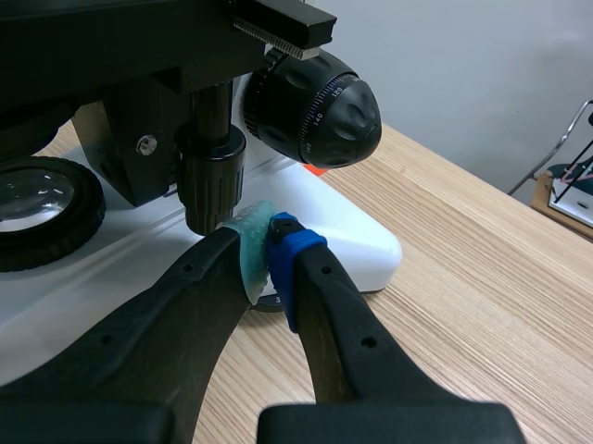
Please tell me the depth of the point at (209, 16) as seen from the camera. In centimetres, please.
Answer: Its depth is about 10.0 centimetres.
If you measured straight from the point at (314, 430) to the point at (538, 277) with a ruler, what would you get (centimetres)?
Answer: Around 33.0 centimetres.
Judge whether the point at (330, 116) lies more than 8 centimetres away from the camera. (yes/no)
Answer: yes
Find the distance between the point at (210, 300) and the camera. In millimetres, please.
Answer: It's 93 millimetres away.
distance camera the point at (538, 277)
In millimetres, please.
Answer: 303 millimetres from the camera.
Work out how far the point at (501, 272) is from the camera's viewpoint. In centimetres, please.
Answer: The point at (501, 272) sits about 29.9 centimetres away.
